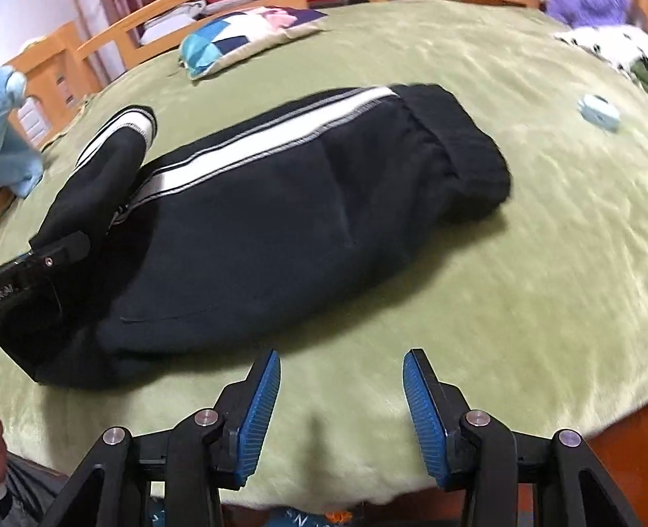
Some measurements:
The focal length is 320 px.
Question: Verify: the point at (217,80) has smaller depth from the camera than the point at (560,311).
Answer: no

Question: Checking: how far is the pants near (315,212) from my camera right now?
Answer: 22.5cm

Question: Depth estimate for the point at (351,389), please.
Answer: 17.2cm

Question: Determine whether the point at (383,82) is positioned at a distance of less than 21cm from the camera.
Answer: no

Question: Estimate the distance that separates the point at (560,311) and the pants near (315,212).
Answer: 18.3cm

